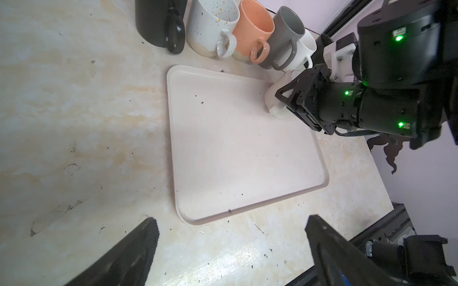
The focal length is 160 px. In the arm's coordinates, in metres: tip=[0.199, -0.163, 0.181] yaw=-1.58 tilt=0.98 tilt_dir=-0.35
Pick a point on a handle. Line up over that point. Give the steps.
Handle: at (175, 24)
Where the gripper would land: (177, 221)
Gap right in the picture: about -0.052 m
Gap up in the picture: about 0.272 m
Picture right, in the arm's axes = (cos(yaw), sin(yaw)) = (cos(-1.58), sin(-1.58)) = (-0.009, -1.000)
Picture up, in the arm's axes = (-sin(yaw), cos(yaw)) = (1.000, -0.009)
Move = gap right * picture right + gap up * picture up = -0.052 * (-0.009, -1.000) + 0.272 * (1.000, -0.009) = (0.272, 0.050) m
Target = tip + move = (0.199, -0.163) + (0.272, 0.050) = (0.471, -0.113) m
Length of the move = sqrt(0.272^2 + 0.050^2) = 0.277 m
Lined up before moving (within 0.02 m)? 0.277 >= 0.02, so no
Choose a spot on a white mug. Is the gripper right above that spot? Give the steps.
White mug: at (213, 18)
Where the gripper would land: (177, 221)
Gap right in the picture: about 0.006 m
Gap up in the picture: about 0.300 m
Picture right, in the arm's axes = (cos(yaw), sin(yaw)) = (cos(-1.58), sin(-1.58)) = (-0.009, -1.000)
Picture up, in the arm's axes = (-sin(yaw), cos(yaw)) = (1.000, -0.009)
Move = gap right * picture right + gap up * picture up = 0.006 * (-0.009, -1.000) + 0.300 * (1.000, -0.009) = (0.300, -0.009) m
Target = tip + move = (0.199, -0.163) + (0.300, -0.009) = (0.499, -0.172) m
Length of the move = sqrt(0.300^2 + (-0.009)^2) = 0.300 m
Lined up (within 0.02 m)? 0.300 >= 0.02, so no
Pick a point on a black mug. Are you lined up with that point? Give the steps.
Black mug: at (159, 15)
Where the gripper would land: (177, 221)
Gap right in the picture: about -0.078 m
Gap up in the picture: about 0.287 m
Picture right, in the arm's axes = (cos(yaw), sin(yaw)) = (cos(-1.58), sin(-1.58)) = (-0.009, -1.000)
Picture up, in the arm's axes = (-sin(yaw), cos(yaw)) = (1.000, -0.009)
Move = gap right * picture right + gap up * picture up = -0.078 * (-0.009, -1.000) + 0.287 * (1.000, -0.009) = (0.288, 0.075) m
Target = tip + move = (0.199, -0.163) + (0.288, 0.075) = (0.487, -0.088) m
Length of the move = sqrt(0.288^2 + 0.075^2) = 0.298 m
Lined up (within 0.02 m)? 0.298 >= 0.02, so no
